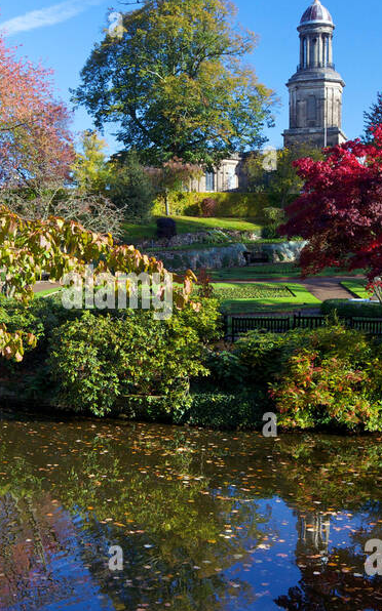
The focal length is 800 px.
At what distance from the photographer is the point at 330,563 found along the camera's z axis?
8931 mm

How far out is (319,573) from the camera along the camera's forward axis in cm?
862

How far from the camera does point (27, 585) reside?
26.6 ft

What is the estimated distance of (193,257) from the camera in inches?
1317

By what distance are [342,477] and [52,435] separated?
6058 millimetres

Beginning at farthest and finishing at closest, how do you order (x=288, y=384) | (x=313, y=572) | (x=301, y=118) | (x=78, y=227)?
1. (x=301, y=118)
2. (x=288, y=384)
3. (x=313, y=572)
4. (x=78, y=227)

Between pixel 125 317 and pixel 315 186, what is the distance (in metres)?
4.82

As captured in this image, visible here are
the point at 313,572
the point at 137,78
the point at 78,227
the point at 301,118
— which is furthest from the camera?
the point at 301,118

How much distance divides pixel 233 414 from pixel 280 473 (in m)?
3.72

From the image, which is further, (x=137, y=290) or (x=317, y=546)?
(x=137, y=290)

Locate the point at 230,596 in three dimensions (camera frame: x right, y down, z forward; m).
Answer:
(0.39, 2.94, 8.00)

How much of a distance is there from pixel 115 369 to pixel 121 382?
413 millimetres

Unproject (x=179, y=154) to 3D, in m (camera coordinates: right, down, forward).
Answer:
(-0.77, -8.79, 47.10)

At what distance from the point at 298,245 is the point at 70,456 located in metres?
25.0

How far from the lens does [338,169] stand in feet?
53.8

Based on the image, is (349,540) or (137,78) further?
(137,78)

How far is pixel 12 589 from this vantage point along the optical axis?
795cm

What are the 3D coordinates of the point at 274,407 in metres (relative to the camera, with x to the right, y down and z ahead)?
(1.69, 2.11, 16.50)

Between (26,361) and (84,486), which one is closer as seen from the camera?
(84,486)

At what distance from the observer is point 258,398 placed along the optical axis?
55.2ft

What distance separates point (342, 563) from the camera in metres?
8.94

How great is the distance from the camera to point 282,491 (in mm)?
11950

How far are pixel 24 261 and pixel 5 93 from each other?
952 inches
